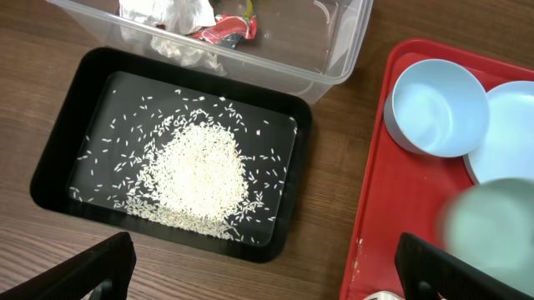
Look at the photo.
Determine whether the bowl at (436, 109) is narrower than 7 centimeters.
No.
